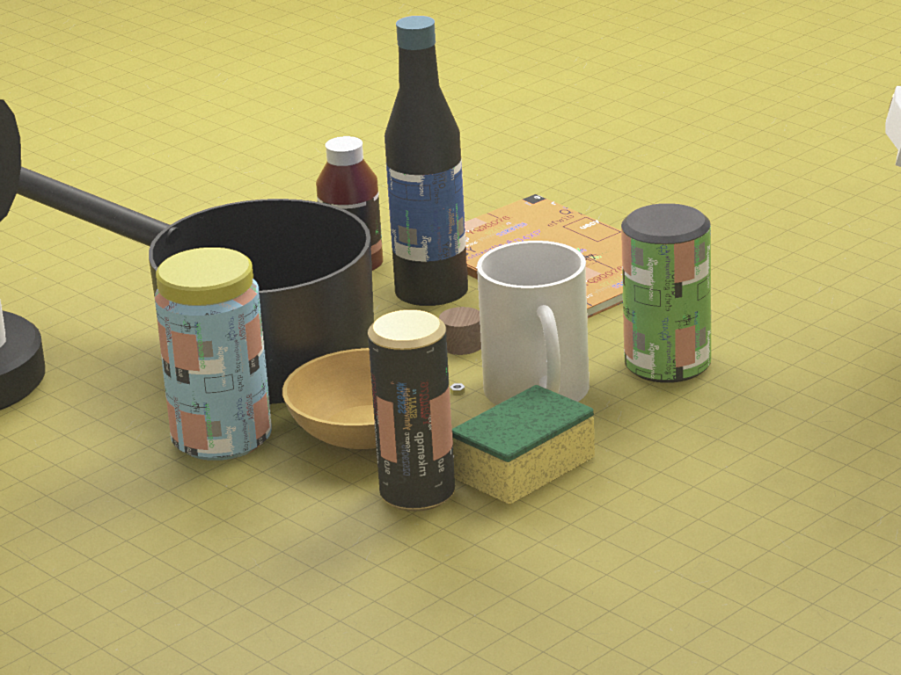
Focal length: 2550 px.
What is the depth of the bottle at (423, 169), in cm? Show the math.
Real span ≈ 23.6 cm
Opposite edges: (414, 15), (432, 305)
Span in pixels = √((432 − 414)² + (305 − 15)²) = 291 px
Depth = focal length × real span / span in pixels = 2550 × 23.6 / 291 = 206.8 cm
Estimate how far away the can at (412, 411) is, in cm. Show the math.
Real span ≈ 14.1 cm
Opposite edges: (405, 310), (420, 511)
Span in pixels = √((420 − 405)² + (511 − 310)²) = 202 px
Depth = focal length × real span / span in pixels = 2550 × 14.1 / 202 = 178.0 cm
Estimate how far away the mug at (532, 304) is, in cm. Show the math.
Real span ≈ 11.2 cm
Opposite edges: (530, 241), (536, 384)
Span in pixels = √((536 − 530)² + (384 − 241)²) = 143 px
Depth = focal length × real span / span in pixels = 2550 × 11.2 / 143 = 199.7 cm
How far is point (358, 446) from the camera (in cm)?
183.1
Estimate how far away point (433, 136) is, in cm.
199.4
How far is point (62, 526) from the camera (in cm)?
178.1
